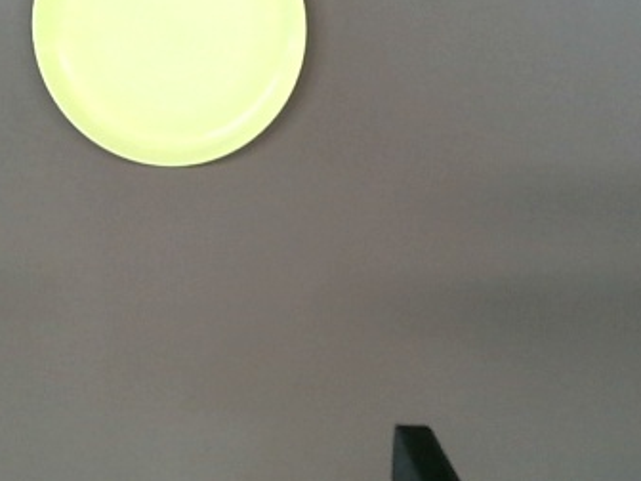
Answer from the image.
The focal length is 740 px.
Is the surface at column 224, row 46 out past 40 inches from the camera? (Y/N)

N.

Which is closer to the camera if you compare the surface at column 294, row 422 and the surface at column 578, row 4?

The surface at column 578, row 4.

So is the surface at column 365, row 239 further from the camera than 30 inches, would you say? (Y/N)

N.

